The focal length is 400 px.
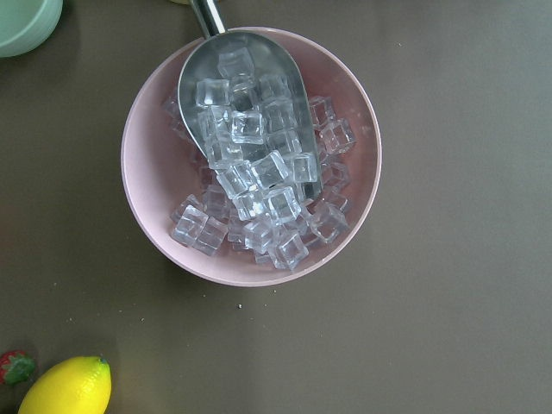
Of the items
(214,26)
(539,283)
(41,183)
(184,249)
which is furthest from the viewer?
(41,183)

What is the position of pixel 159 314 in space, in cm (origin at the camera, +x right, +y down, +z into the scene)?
(-11.6, 10.8, 39.6)

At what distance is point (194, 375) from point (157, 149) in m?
0.222

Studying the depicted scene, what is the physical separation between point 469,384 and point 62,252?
0.421 meters

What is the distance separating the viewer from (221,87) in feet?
1.034

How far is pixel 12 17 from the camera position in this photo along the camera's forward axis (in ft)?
1.346

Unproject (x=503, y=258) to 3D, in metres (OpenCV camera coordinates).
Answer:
(0.218, 0.051, 0.382)

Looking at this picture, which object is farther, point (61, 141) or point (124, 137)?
point (61, 141)

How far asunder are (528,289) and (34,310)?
48.8 centimetres

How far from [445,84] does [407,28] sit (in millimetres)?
69

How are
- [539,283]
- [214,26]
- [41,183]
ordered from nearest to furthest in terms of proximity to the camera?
[214,26] < [539,283] < [41,183]

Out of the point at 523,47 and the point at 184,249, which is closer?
the point at 184,249

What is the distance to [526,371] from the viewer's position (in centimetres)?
37.6

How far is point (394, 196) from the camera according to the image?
0.390 metres

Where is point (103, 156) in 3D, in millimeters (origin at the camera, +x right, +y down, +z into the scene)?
(-176, -50, 407)

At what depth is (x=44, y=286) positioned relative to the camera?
40.3 centimetres

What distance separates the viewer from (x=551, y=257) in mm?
380

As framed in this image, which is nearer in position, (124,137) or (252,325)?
(124,137)

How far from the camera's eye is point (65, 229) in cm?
40.5

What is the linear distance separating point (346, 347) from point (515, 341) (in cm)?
16.0

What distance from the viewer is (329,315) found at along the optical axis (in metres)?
0.388

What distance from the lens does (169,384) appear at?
0.392 metres

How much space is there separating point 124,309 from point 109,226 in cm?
8.4
